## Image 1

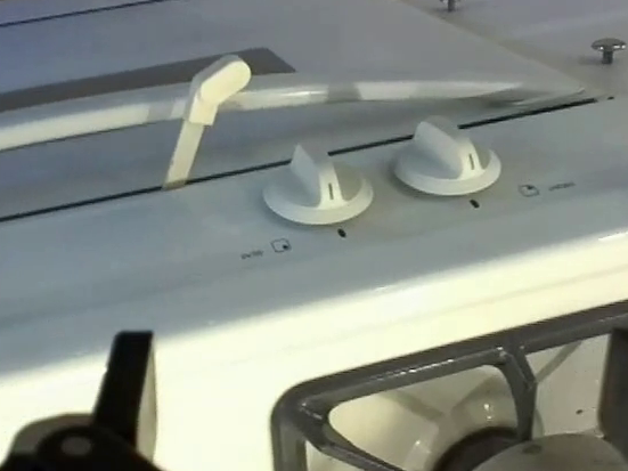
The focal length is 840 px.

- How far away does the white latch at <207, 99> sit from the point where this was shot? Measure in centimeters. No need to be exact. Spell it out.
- forty-six centimetres
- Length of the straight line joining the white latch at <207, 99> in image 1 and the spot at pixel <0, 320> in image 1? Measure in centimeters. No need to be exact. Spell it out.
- sixteen centimetres
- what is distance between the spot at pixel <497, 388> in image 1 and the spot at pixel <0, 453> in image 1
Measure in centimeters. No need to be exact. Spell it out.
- twenty-nine centimetres
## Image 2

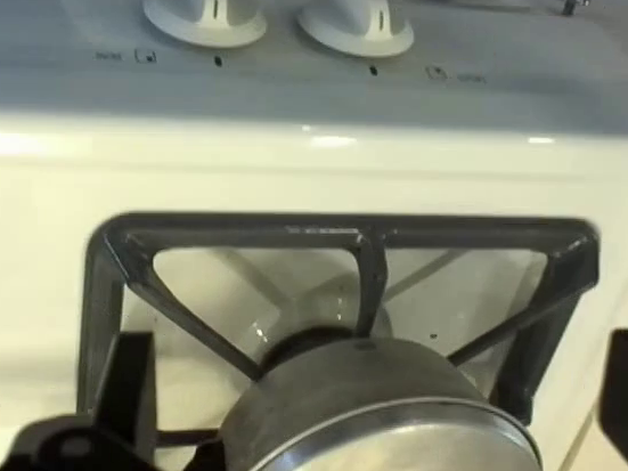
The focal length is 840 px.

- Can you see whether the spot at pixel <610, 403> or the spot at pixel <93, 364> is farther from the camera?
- the spot at pixel <93, 364>
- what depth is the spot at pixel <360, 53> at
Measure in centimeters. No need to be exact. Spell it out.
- forty centimetres
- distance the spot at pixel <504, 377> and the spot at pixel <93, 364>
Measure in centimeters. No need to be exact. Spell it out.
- twenty-five centimetres
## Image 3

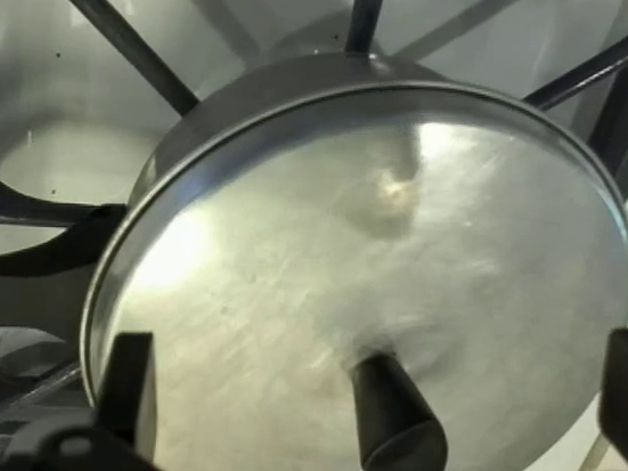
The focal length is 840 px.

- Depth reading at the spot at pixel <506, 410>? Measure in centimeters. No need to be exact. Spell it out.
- twenty-six centimetres
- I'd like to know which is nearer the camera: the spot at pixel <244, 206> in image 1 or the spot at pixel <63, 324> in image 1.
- the spot at pixel <63, 324> in image 1
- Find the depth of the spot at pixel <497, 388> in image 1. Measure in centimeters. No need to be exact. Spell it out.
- fifty-one centimetres
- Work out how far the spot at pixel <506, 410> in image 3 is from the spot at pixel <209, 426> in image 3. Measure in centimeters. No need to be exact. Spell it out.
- nine centimetres
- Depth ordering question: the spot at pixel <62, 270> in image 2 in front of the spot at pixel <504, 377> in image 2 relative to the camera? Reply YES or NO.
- YES
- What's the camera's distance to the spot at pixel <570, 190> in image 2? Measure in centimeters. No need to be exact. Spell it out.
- forty-three centimetres
